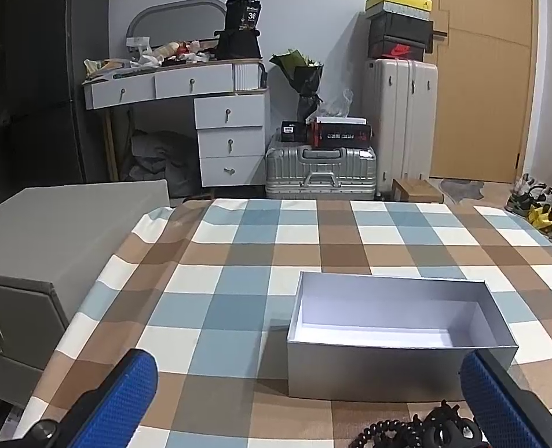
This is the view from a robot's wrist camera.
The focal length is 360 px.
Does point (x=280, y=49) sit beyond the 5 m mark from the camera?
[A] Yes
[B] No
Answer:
B
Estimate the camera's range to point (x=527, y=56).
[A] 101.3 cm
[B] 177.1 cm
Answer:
B
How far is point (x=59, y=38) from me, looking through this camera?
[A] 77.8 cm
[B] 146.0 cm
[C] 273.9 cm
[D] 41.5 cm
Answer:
B
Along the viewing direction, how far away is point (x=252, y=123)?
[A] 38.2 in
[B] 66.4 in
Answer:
B
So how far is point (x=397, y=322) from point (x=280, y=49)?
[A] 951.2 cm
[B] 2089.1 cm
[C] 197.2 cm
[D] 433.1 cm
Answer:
C
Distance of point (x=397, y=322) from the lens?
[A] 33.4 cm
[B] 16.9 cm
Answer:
A
